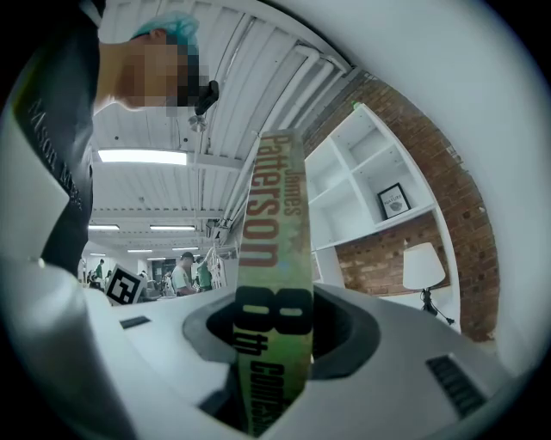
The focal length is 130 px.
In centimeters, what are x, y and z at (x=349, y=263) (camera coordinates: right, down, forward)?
(55.6, 34.9, 90.5)

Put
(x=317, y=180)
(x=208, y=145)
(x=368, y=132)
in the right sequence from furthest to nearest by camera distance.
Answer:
1. (x=208, y=145)
2. (x=317, y=180)
3. (x=368, y=132)

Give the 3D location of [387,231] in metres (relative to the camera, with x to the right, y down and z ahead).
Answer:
(0.702, 0.084, 0.686)

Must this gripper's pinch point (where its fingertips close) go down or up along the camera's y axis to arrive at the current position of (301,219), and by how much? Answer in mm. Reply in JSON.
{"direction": "up", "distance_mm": 52}

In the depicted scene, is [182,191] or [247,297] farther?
[182,191]

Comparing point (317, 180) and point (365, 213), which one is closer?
point (365, 213)

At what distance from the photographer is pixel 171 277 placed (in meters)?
1.375

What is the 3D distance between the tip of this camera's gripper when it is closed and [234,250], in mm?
3620

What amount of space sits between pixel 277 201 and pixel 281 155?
0.044 m

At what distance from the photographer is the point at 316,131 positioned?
1.173 metres

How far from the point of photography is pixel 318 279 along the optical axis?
1040 millimetres

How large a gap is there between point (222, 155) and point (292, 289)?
2187 mm

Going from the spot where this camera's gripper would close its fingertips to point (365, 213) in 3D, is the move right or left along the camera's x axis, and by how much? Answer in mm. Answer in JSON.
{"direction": "right", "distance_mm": 423}

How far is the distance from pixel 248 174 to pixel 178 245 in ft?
12.095

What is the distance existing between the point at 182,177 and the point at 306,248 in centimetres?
266.0

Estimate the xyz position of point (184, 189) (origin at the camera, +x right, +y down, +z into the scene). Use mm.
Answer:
(-1878, -586, 2246)

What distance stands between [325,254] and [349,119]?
0.868m

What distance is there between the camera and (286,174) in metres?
0.092

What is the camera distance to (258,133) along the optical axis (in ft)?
4.118

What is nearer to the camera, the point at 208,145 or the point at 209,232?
the point at 208,145

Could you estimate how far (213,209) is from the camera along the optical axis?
3246 mm

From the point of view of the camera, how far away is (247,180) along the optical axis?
2.025m

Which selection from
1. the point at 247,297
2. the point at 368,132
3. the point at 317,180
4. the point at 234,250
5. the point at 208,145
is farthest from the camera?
the point at 234,250

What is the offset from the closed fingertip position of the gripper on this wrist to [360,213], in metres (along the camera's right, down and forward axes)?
(0.561, -0.087, 0.687)

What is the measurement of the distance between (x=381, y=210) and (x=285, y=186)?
810mm

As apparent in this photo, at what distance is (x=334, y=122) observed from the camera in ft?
3.231

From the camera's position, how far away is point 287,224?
7.5 centimetres
